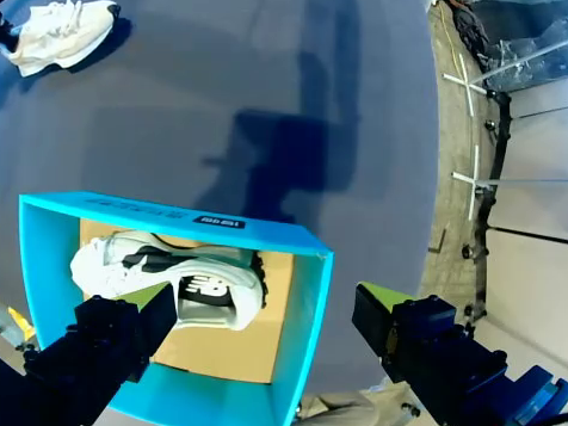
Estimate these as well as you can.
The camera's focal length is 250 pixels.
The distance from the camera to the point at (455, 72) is 1184 mm.
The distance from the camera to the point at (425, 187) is 384 mm.
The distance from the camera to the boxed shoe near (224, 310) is 288 mm.
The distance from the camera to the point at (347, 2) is 336 mm.
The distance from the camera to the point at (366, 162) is 366 mm.
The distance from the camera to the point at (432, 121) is 375 mm.
